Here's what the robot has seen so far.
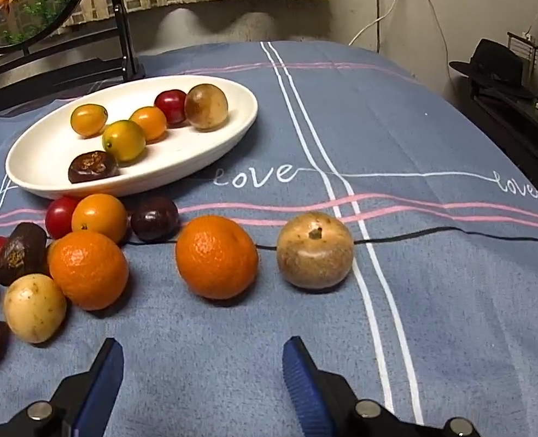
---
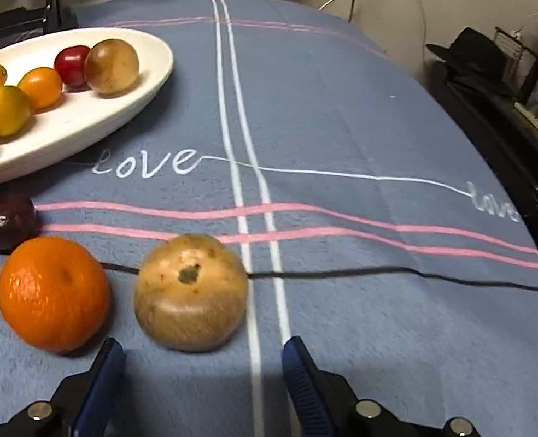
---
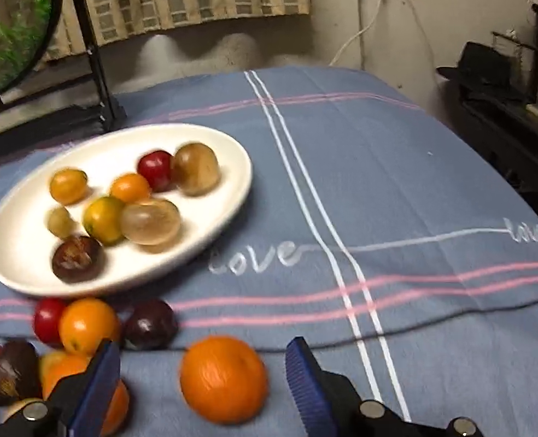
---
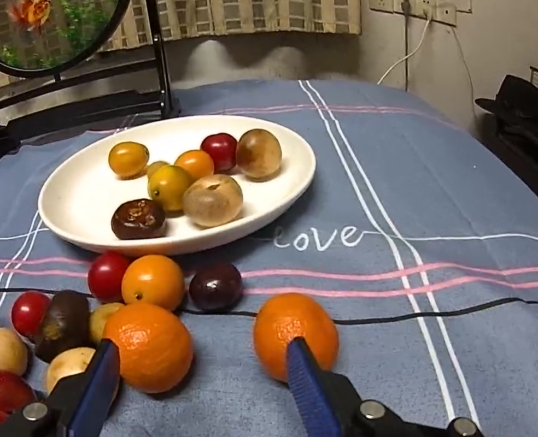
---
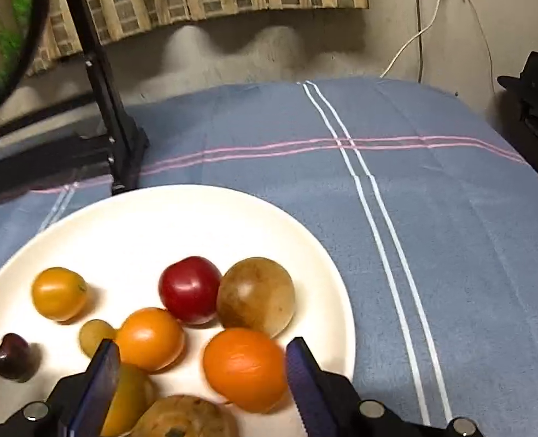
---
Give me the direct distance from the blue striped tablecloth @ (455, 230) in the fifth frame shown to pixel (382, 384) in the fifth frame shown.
Straight line: 128 mm.
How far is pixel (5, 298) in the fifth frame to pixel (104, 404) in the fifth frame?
approx 182 mm
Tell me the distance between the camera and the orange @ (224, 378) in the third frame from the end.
Its depth is about 132 mm.
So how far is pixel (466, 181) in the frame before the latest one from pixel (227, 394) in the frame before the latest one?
~297 mm
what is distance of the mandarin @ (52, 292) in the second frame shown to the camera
91 mm or so.
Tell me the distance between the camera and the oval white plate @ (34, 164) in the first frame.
Roughly 275 mm.
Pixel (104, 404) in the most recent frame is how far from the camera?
Maybe 80 mm.
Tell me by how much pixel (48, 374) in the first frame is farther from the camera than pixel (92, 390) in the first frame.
That's about 58 mm.
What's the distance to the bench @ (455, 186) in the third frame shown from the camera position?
The bench @ (455, 186) in the third frame shown sits about 280 mm away.
